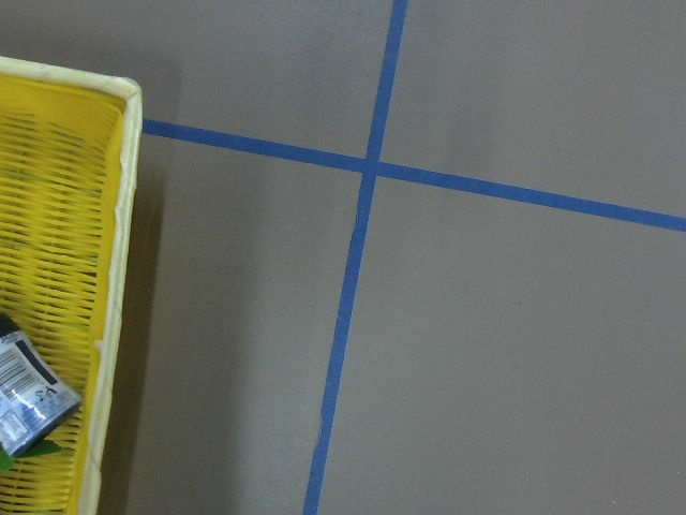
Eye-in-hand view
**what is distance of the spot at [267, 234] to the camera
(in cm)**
The distance from the camera to the spot at [267, 234] is 35.2 cm.

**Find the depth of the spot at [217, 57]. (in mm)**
The distance between the lens and the spot at [217, 57] is 345 mm.

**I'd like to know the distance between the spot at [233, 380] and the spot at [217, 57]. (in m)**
The spot at [233, 380] and the spot at [217, 57] sit about 0.228 m from each other.

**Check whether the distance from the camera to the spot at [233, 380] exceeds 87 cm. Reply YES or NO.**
NO

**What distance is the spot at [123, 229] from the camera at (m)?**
The spot at [123, 229] is at a depth of 0.273 m.

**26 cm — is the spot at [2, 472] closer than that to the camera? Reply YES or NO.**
NO

